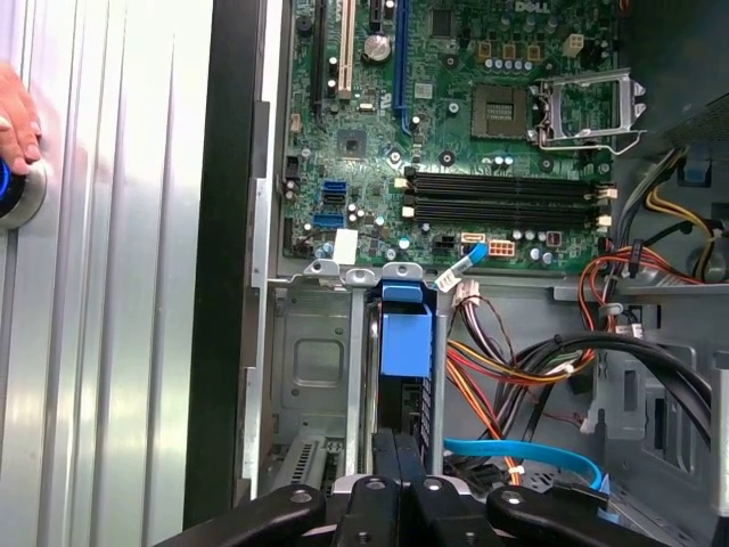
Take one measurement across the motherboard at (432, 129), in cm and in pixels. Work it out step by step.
Physical span ≈ 24.3 cm
Edge pixels: (287, 124), (609, 137)
Span in pixels = √((609 - 287)² + (137 - 124)²) = 322 px
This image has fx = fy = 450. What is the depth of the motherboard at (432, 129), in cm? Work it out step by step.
Distance = focal length · physical span / span in pixels = 450 · 24.3 / 322 = 34.0 cm
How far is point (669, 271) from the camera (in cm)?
29.7
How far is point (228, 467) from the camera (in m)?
0.176
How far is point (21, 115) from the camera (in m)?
0.334
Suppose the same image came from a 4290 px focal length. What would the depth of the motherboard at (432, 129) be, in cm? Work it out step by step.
Distance = focal length · physical span / span in pixels = 4290 · 24.3 / 322 = 323.7 cm
